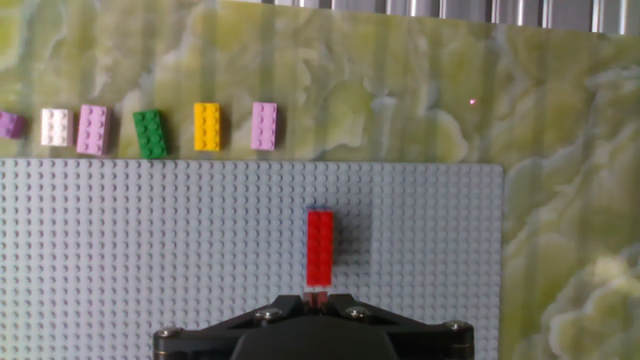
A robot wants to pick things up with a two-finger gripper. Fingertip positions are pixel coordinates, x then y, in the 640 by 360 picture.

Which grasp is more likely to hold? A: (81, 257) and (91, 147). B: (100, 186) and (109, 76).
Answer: B

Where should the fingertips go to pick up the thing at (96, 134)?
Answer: [[84, 92], [107, 169]]

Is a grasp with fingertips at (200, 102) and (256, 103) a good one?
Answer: No

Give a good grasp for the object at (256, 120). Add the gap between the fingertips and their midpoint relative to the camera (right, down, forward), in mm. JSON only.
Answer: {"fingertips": [[236, 125], [291, 127]], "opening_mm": 38, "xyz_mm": [-41, -34, 310]}

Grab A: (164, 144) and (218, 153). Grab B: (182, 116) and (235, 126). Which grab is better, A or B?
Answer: B

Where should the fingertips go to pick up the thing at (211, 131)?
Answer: [[180, 127], [237, 129]]

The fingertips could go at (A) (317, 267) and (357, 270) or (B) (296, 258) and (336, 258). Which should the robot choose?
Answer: B

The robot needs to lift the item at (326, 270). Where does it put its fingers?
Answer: [[289, 241], [344, 241]]

